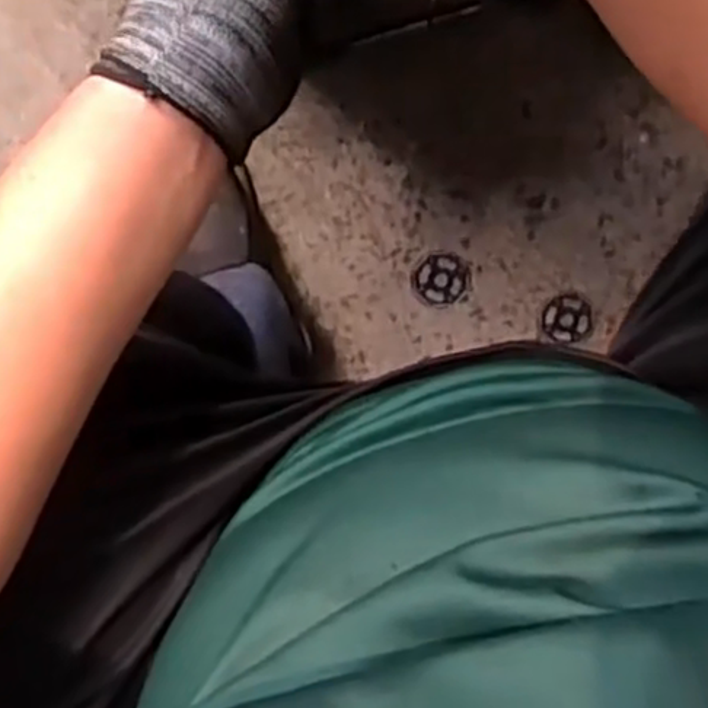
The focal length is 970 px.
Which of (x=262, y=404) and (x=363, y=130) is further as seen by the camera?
(x=363, y=130)

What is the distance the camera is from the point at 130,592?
45.6 centimetres

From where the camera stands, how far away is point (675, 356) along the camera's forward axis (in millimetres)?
486

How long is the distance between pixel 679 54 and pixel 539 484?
6.43 inches

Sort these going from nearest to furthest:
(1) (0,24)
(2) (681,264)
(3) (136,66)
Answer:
(3) (136,66)
(2) (681,264)
(1) (0,24)

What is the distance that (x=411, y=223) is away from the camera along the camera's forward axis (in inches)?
32.28

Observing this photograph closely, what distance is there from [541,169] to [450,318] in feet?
0.491

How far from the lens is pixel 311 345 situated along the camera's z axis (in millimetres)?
813

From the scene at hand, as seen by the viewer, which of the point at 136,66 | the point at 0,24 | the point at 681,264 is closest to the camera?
the point at 136,66

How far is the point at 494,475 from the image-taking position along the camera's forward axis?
0.379m

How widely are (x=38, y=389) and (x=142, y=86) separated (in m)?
0.110

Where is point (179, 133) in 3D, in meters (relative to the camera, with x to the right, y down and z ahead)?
(-0.062, -0.080, 0.342)

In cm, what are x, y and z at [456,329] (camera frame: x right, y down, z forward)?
(9.0, -2.3, 84.5)

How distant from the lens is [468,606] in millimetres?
332

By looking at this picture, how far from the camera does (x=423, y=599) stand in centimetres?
33.9

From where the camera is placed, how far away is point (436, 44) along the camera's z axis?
0.775 metres

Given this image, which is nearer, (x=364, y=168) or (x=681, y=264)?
(x=681, y=264)

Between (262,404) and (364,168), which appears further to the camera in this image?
(364,168)

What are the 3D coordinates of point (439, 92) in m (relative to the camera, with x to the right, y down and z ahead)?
(0.072, -0.220, 0.791)

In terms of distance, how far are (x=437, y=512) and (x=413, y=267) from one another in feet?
1.555

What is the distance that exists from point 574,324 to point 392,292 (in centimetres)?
16.2

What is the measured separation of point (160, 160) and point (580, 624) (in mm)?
209

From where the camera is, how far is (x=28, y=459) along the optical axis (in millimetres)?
348
